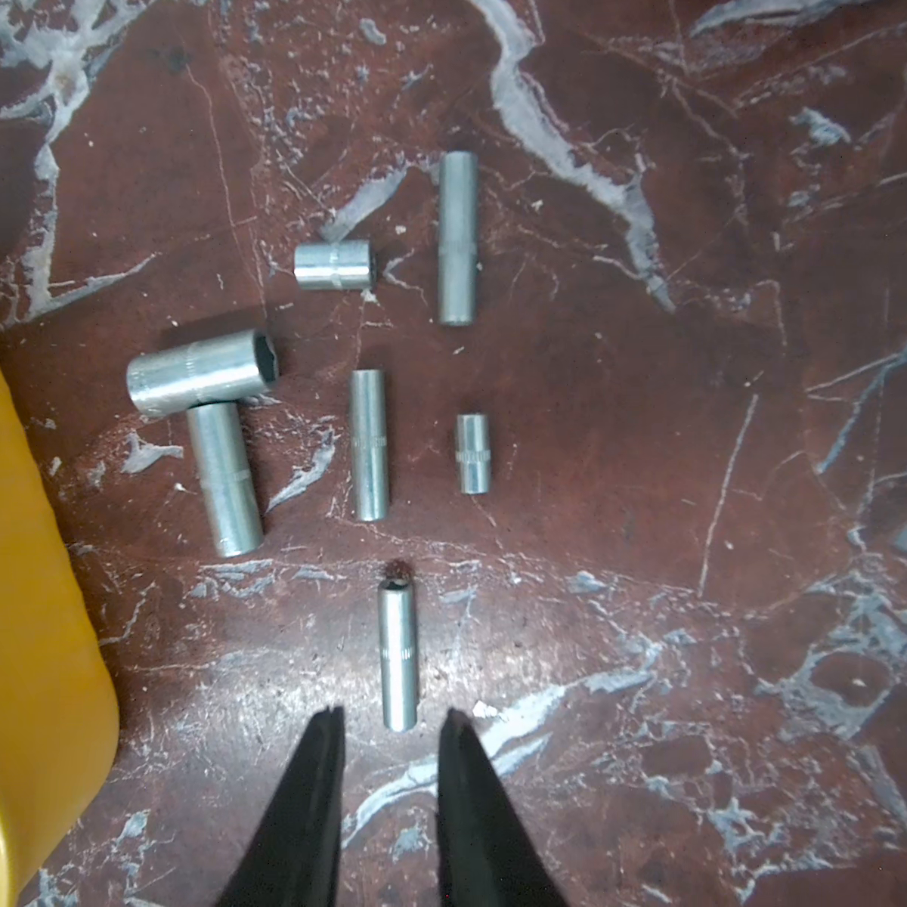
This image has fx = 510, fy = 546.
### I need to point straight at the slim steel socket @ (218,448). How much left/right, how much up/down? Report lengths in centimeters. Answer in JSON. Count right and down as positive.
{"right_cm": -5.7, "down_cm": -1.1}

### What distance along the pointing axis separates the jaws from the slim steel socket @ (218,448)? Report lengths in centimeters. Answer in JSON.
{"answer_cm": 9.0}

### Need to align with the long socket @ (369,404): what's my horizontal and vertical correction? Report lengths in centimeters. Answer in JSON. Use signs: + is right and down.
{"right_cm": -0.6, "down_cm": -2.5}

